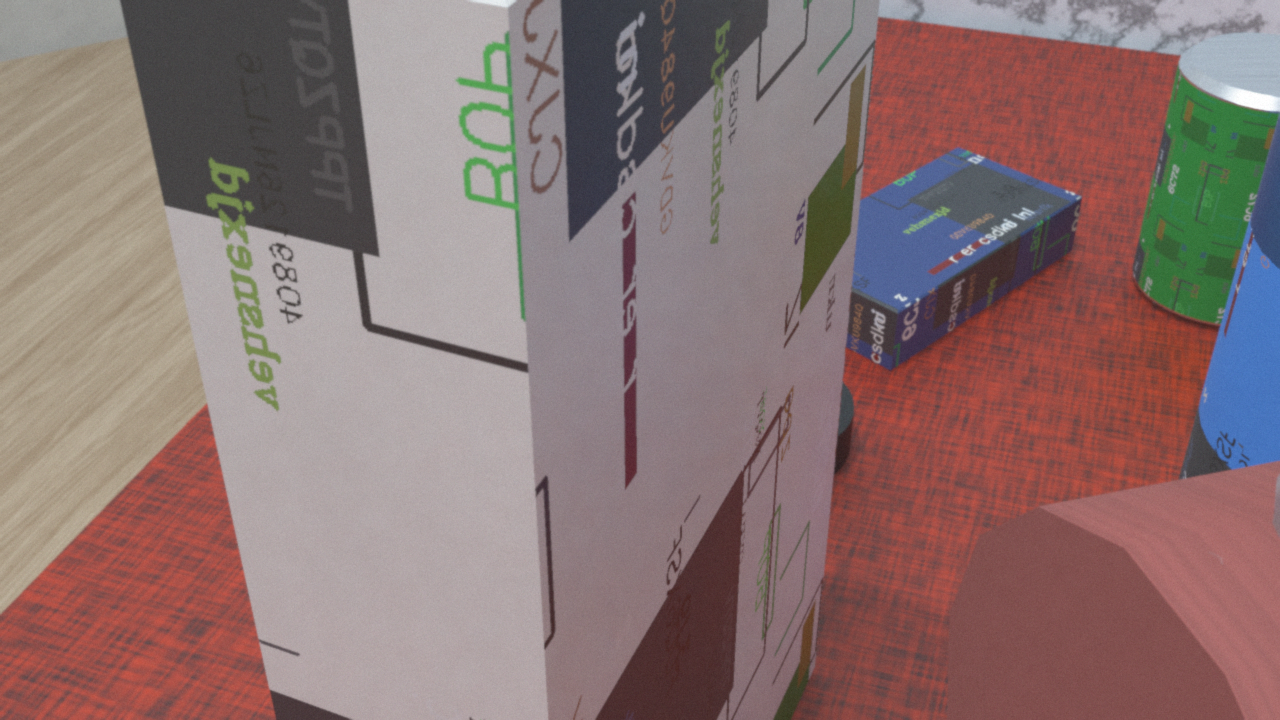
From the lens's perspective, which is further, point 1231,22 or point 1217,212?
point 1231,22

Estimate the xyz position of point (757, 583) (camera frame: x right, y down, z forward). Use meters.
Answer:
(0.030, 0.057, 0.371)

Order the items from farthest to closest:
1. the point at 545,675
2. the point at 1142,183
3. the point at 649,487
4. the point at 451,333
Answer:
the point at 1142,183 → the point at 649,487 → the point at 545,675 → the point at 451,333

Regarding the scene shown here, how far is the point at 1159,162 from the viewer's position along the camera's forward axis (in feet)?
2.079

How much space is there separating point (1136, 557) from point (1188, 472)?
0.932ft

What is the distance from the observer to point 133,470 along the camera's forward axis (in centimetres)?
189.1

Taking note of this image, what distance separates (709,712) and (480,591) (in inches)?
5.36

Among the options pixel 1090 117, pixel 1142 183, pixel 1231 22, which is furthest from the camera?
pixel 1231 22

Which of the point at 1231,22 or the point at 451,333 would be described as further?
the point at 1231,22

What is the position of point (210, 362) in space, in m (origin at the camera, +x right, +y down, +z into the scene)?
(-0.068, 0.000, 0.231)

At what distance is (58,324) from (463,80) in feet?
7.068

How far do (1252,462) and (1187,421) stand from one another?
0.179 m

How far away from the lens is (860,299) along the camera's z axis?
2.002 ft

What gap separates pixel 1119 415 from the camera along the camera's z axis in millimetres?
590

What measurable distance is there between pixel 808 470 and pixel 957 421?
20.7 centimetres

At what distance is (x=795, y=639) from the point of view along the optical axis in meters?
0.437

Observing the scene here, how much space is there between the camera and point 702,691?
343 millimetres

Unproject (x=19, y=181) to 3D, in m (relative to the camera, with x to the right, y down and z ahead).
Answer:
(-1.071, -0.308, 2.526)

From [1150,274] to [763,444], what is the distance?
36.9 centimetres

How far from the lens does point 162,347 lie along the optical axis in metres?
2.117

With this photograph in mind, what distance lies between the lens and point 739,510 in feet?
1.102

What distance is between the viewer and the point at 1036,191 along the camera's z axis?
2.229 feet
